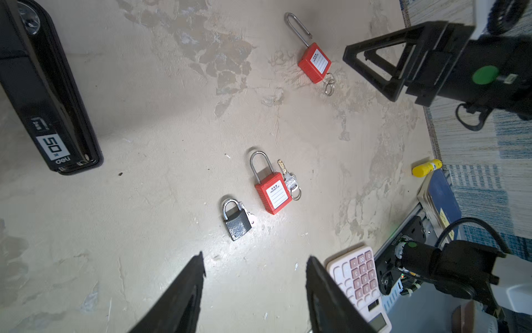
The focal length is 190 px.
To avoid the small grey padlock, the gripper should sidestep right.
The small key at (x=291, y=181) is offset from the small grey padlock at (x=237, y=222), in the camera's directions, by 3.3 inches to the right, 1.9 inches up and 2.1 inches forward.
